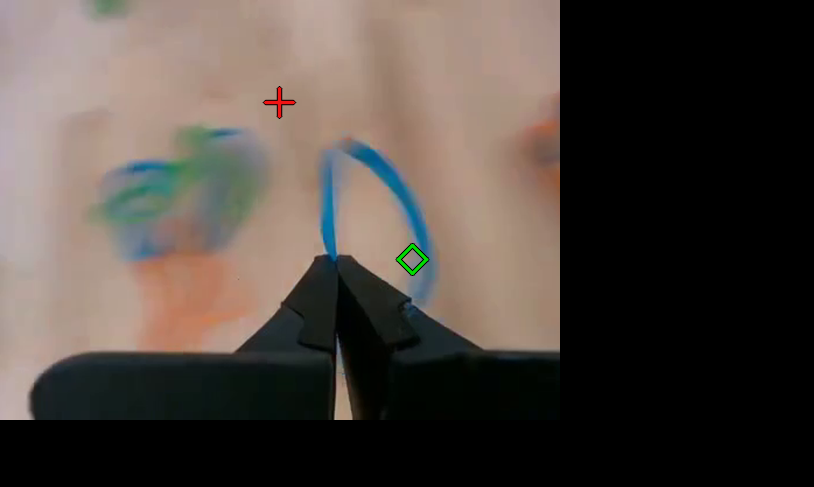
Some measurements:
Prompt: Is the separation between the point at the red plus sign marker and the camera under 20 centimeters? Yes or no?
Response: no

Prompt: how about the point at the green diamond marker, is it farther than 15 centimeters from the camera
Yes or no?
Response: yes

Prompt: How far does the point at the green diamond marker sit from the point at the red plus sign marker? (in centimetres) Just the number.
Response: 13

